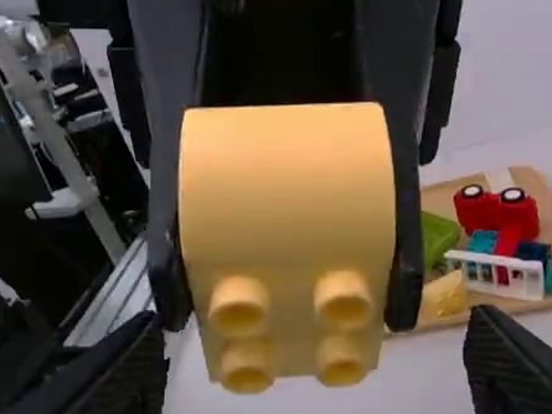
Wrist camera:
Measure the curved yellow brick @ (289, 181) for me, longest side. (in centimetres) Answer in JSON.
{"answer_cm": 4.7}
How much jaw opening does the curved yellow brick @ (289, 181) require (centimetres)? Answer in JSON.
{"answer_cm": 3.2}
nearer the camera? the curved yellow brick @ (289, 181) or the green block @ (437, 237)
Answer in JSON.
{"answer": "curved yellow brick"}
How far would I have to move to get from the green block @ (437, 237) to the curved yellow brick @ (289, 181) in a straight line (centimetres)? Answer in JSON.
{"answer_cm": 51.5}
